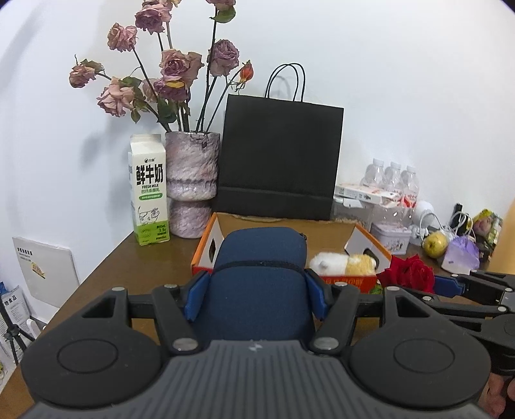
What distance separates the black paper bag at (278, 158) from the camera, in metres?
Close to 0.493 metres.
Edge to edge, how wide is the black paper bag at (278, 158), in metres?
Close to 0.252 metres.
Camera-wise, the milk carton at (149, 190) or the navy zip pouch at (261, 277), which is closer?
Should be the navy zip pouch.
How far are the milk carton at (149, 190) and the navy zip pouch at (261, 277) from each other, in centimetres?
approx 40.5 centimetres
